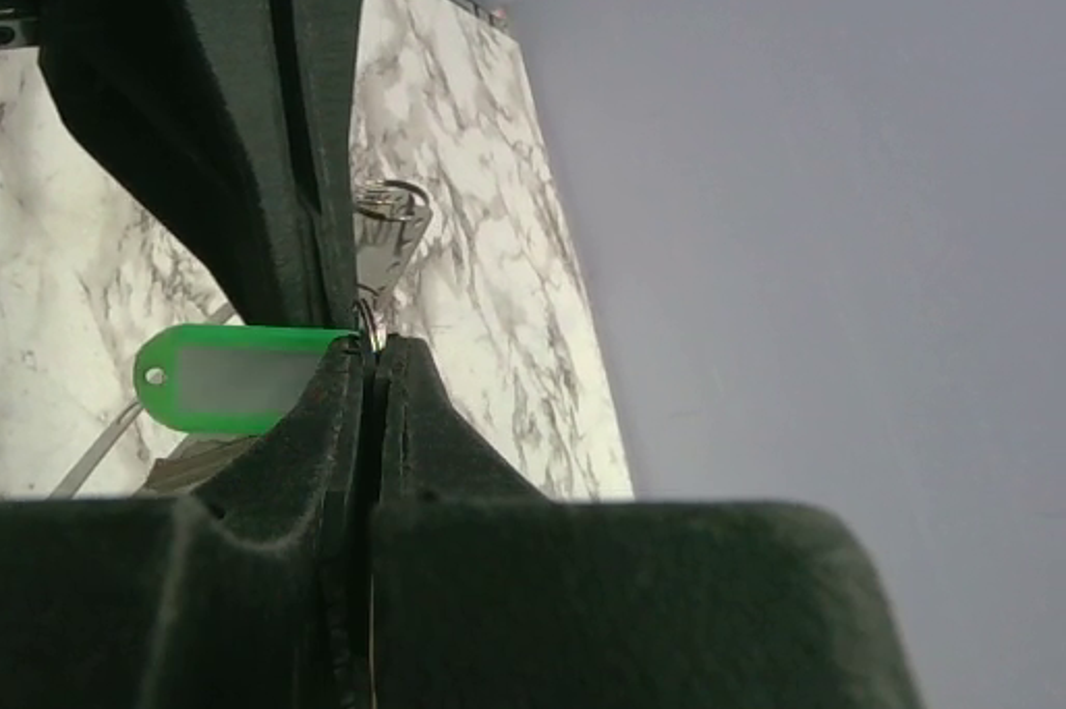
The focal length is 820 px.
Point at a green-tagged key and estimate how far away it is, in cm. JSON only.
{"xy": [204, 378], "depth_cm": 15.0}
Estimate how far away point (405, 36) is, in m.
0.761
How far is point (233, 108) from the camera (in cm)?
13.9
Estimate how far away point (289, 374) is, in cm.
15.2
